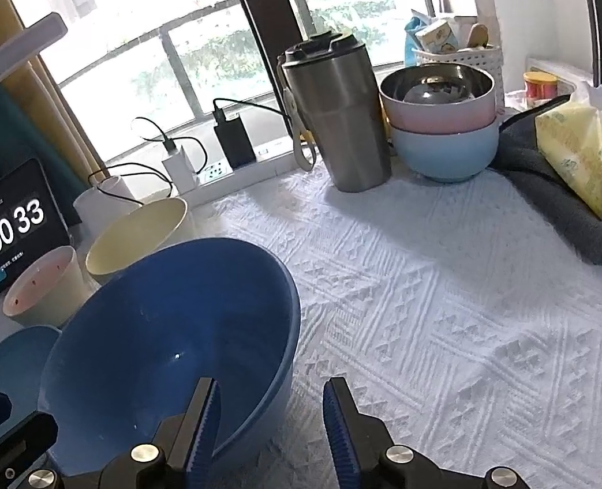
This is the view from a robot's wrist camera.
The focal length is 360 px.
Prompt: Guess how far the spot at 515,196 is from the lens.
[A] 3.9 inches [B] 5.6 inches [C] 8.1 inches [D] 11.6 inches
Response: [D]

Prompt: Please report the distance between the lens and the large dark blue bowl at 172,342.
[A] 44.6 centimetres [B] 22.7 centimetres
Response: [B]

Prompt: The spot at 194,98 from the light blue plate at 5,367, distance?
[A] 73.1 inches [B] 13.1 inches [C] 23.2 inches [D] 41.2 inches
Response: [A]

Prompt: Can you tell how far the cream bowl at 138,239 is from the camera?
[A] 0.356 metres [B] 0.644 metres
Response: [A]

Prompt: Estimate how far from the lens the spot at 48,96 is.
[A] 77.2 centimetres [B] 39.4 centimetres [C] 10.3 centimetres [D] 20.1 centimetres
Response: [B]

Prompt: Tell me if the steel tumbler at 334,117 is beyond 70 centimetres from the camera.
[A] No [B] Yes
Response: [A]

